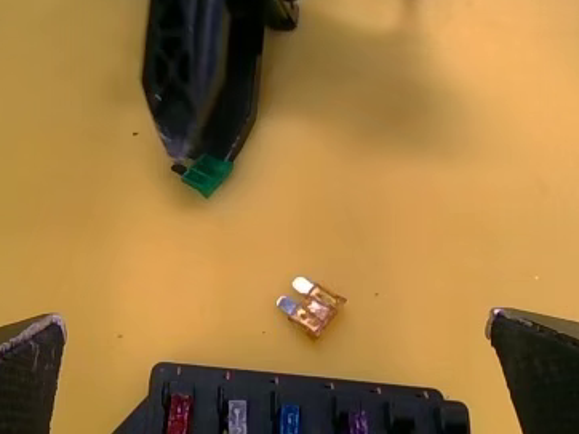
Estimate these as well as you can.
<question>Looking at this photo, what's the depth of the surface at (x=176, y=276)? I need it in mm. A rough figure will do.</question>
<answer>208 mm.</answer>
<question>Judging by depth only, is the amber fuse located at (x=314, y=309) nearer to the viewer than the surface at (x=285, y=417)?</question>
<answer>No.</answer>
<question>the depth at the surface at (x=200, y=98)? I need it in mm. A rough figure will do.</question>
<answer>203 mm.</answer>
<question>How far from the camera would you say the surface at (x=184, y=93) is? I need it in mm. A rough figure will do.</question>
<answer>203 mm.</answer>
